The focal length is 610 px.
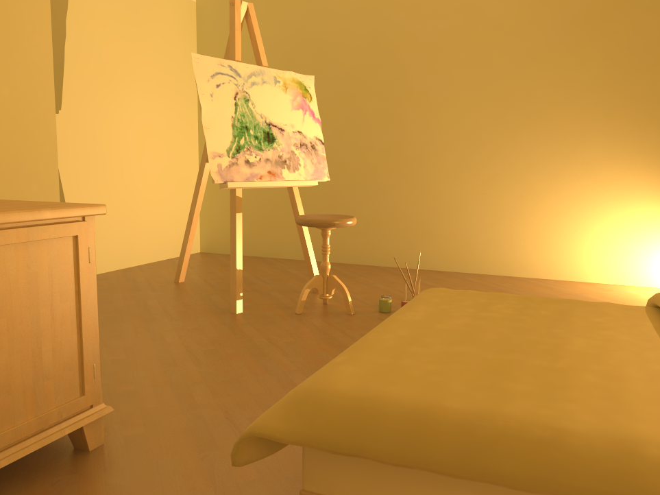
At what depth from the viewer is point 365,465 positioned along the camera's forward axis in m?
1.13

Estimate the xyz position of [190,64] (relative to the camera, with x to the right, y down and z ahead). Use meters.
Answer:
(-1.26, -1.67, 5.52)

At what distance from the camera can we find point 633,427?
98cm

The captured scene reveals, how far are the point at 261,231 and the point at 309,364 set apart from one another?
3091mm

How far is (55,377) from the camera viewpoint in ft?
5.37

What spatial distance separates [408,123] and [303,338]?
8.34ft

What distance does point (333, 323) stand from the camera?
3247mm

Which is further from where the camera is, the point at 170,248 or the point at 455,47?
the point at 170,248

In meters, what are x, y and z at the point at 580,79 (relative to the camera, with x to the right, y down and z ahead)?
(1.81, -1.21, 4.40)

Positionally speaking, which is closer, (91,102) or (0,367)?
(0,367)

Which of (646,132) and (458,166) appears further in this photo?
(458,166)

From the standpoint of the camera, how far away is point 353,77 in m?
5.05

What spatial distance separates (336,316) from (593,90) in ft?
8.47

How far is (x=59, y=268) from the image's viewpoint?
163 centimetres

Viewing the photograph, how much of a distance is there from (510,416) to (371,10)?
4483mm

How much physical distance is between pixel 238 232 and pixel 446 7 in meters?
2.56

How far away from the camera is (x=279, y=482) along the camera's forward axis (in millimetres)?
1616

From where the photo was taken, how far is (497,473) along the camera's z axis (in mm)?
962

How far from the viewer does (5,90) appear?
221 cm

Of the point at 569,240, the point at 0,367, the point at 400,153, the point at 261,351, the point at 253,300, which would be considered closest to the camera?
the point at 0,367

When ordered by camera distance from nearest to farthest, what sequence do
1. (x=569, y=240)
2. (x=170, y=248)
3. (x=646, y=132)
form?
(x=646, y=132) → (x=569, y=240) → (x=170, y=248)

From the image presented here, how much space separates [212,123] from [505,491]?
275 centimetres

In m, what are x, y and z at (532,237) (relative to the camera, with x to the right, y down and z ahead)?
(1.55, -0.08, 4.65)
